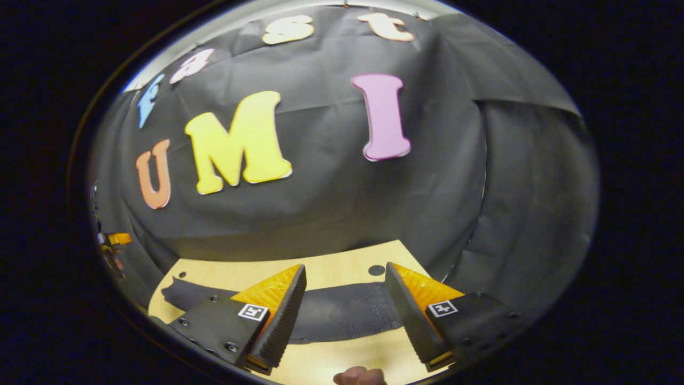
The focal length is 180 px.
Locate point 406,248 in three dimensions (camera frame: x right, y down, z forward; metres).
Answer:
(0.251, 0.230, 0.609)

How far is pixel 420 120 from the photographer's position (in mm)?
477

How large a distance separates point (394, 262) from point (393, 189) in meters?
0.271

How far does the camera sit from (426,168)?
0.522 metres

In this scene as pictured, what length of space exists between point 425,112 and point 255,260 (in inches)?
35.47

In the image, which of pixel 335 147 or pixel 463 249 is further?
pixel 463 249

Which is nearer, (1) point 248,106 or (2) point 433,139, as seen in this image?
(1) point 248,106

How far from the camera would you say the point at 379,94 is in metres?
0.443

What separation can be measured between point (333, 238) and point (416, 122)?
0.530 m

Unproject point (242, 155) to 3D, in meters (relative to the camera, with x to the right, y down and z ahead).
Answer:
(-0.306, -0.145, 0.447)

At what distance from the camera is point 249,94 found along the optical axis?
1.328 feet

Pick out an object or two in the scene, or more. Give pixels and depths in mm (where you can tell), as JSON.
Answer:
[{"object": "jeans", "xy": [342, 315], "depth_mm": 311}, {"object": "person", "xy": [358, 375]}, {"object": "table", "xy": [331, 270], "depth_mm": 519}]

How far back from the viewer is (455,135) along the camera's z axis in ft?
1.624

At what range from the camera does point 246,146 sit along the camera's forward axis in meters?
0.442

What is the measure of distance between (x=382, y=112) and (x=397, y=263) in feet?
1.771

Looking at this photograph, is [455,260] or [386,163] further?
[455,260]

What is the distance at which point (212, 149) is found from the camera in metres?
0.425

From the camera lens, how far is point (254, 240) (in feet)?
1.782
